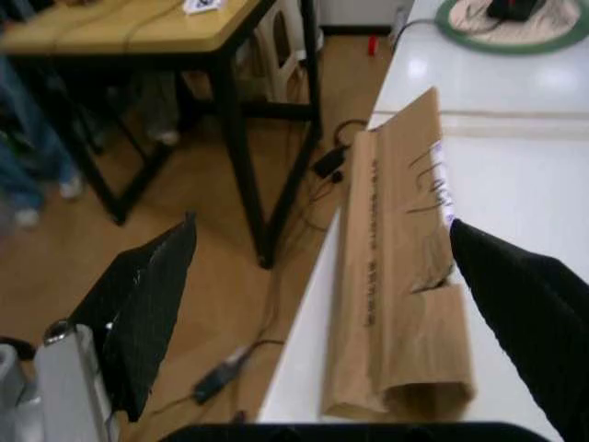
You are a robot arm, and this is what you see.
Operator: Is the spot at (x=259, y=87) less than 3 ft away from where the picture was taken?
Robot: no
Operator: Assess if the spot at (x=490, y=313) is at a larger distance from the camera than the spot at (x=345, y=354).
Robot: no
Operator: If you measured straight from the spot at (x=259, y=87) to the spot at (x=345, y=354) with a ruler, what would you get in feet?
Robot: 6.1 ft
Operator: which one closer to camera, the spot at (x=306, y=97) or the spot at (x=41, y=97)?
Robot: the spot at (x=41, y=97)
Operator: Camera-to-spot at (x=205, y=172) range in feet?
Robot: 5.7 ft
Operator: distance the spot at (x=490, y=313) and the spot at (x=306, y=97)
Measure in feet.
Robot: 6.7 ft
Operator: Is the spot at (x=86, y=172) in excess of 3 ft from the lens?
Robot: yes
Operator: Work out how far the spot at (x=86, y=172) is from the spot at (x=41, y=97). Measure in feet.
Robot: 0.9 ft
